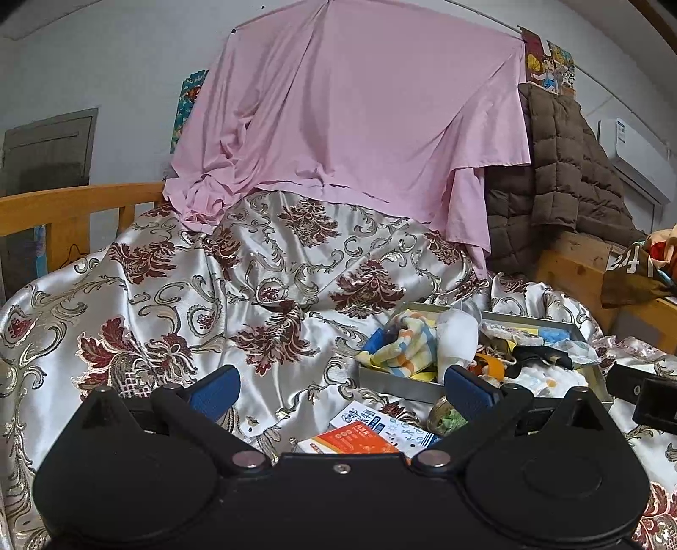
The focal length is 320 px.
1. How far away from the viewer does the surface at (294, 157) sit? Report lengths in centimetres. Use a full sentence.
The range from the camera to the surface at (294, 157) is 105.3 cm.
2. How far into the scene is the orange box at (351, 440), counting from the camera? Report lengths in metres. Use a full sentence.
From the viewpoint of this photo, the orange box at (351, 440) is 0.247 m away.
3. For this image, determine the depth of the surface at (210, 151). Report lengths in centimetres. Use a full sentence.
From the lens, the surface at (210, 151) is about 102.7 cm away.
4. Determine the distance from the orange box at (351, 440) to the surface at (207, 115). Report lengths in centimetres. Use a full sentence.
The vector from the orange box at (351, 440) to the surface at (207, 115) has a length of 120.6 cm.
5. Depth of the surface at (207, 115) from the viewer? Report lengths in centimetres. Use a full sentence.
Seen from the camera, the surface at (207, 115) lies at a depth of 98.7 cm.
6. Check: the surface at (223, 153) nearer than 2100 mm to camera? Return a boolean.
True
